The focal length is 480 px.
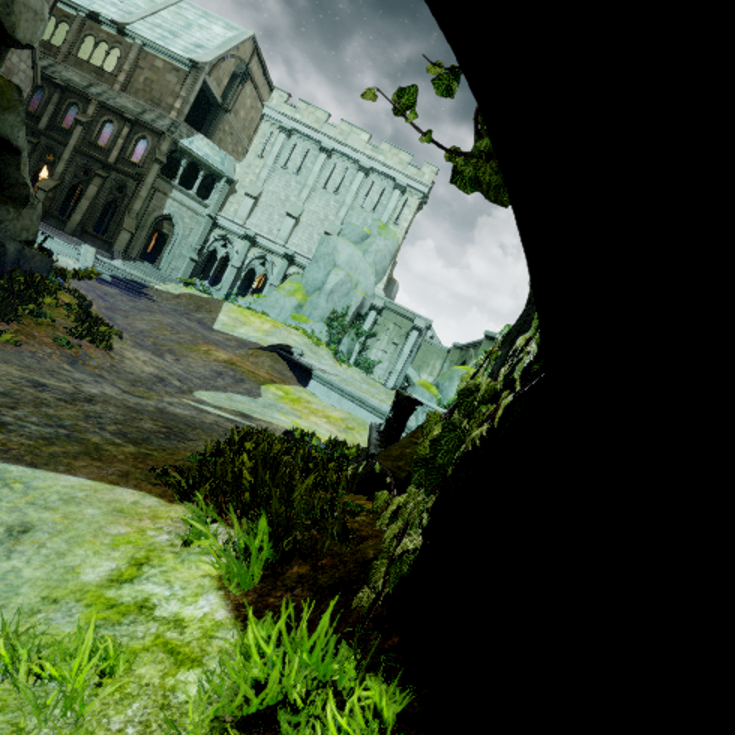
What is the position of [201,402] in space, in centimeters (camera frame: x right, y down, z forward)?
(-380, 82, 1125)

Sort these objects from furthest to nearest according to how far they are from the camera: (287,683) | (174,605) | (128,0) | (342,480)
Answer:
(128,0) > (342,480) > (174,605) > (287,683)

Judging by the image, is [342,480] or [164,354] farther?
[164,354]

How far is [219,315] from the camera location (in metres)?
28.5

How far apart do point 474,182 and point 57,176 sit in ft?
127

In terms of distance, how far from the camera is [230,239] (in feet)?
122

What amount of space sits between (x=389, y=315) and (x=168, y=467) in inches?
1253

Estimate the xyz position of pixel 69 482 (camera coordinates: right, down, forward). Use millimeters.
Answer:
(-2609, 1011, 4339)

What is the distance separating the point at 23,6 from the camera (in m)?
11.0

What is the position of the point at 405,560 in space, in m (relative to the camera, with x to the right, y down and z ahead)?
(0.23, 1.15, 2.83)

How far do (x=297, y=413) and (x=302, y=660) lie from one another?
12264 millimetres

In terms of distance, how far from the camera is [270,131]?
37.4 m

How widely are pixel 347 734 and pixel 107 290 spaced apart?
2562cm

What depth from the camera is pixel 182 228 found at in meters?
35.9

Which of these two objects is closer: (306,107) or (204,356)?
(204,356)

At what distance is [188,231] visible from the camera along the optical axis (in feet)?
119

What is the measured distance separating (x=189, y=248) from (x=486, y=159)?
37196mm

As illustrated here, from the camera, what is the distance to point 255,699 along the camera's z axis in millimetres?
2295

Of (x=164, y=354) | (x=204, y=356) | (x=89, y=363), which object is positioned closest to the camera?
(x=89, y=363)

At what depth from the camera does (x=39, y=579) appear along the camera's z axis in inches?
121

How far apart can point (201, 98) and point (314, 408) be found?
47457mm

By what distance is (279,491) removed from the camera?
4197 mm

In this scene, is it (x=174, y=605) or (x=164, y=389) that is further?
(x=164, y=389)
